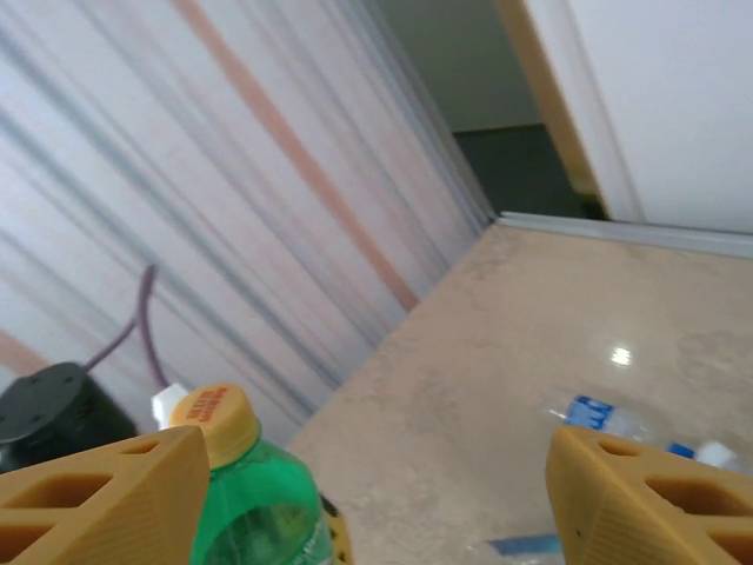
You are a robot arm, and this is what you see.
Q: If the gripper moved left, as seen from its wrist camera, would that carry it toward the green Sprite bottle located at <262, 518>?
A: yes
Q: Taking the orange cap located at <218, 409> as zero, is the gripper's sideways error toward the camera's right or left?
A: right
Q: Hand placement for shoving the green Sprite bottle located at <262, 518> toward the gripper: left or right side of it, from the camera's view?
A: left
Q: Which side should I shove the orange cap located at <218, 409> from, left or right, so it slides out of the frame across the more distant side edge?
A: left
